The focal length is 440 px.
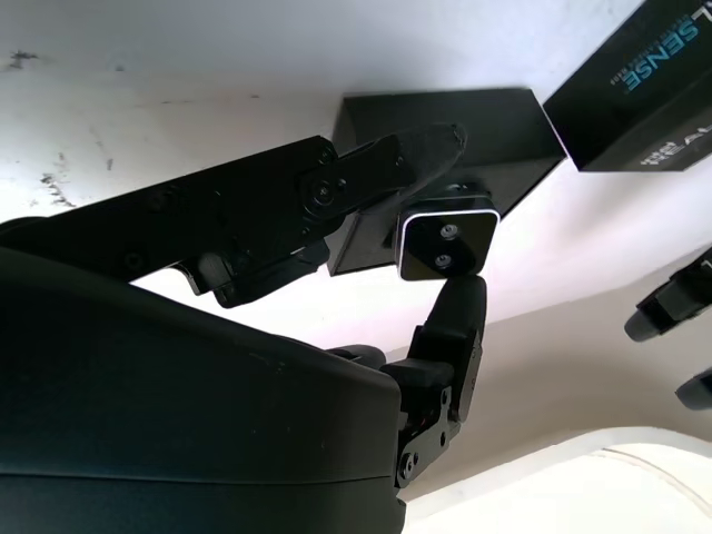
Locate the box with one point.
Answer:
[444, 117]

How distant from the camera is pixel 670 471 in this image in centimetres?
90.1

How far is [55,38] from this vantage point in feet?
0.370

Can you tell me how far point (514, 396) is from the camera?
3.091 ft

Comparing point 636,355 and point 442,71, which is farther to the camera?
point 636,355

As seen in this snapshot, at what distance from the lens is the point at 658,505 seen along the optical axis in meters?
0.901

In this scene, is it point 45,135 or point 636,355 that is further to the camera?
point 636,355

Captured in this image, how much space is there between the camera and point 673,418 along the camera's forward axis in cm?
94.8

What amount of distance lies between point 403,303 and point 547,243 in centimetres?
16.9

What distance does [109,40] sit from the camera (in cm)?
11.8

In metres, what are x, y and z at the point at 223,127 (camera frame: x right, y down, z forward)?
(-0.053, -0.052, 0.161)

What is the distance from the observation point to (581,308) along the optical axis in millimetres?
1008

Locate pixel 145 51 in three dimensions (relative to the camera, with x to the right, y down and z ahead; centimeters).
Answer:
(-6.3, -6.2, 12.4)

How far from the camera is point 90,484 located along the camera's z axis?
0.049 meters

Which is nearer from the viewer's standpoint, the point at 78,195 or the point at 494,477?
the point at 78,195

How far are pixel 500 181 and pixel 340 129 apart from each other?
0.069 meters

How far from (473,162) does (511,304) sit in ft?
1.875

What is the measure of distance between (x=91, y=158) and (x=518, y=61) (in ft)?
0.550
